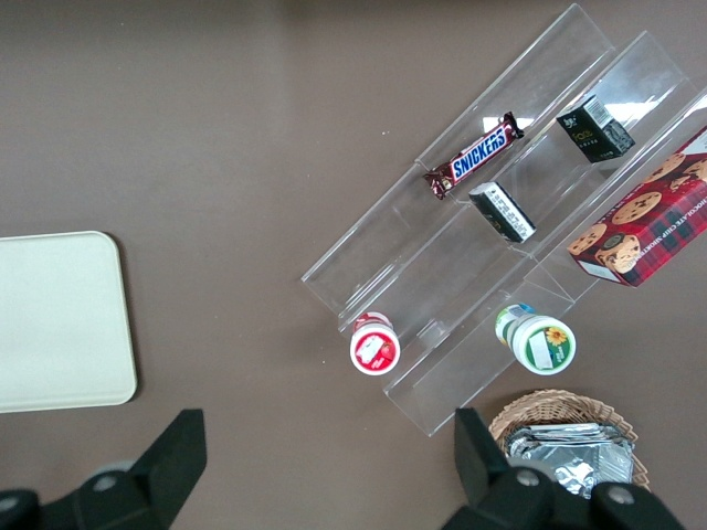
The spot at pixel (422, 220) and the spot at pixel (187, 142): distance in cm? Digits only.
34.5

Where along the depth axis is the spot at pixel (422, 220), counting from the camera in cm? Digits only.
61.9

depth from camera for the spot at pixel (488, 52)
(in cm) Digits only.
59.3

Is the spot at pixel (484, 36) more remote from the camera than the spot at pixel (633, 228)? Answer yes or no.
Yes

